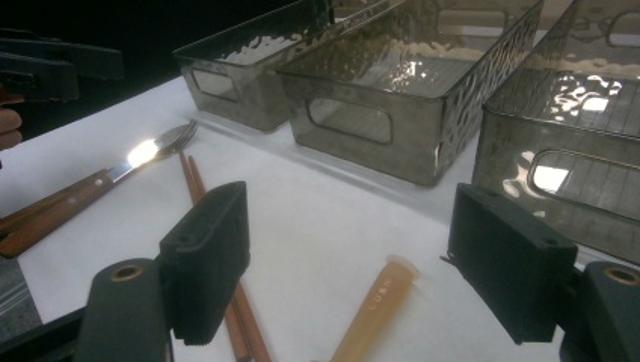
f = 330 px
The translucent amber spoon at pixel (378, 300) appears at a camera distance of 18 cm.
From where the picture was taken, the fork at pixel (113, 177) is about 33 cm away.
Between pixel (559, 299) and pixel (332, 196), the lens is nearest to pixel (559, 299).
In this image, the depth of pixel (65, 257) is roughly 26 cm.
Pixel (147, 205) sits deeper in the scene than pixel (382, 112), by 4 cm.
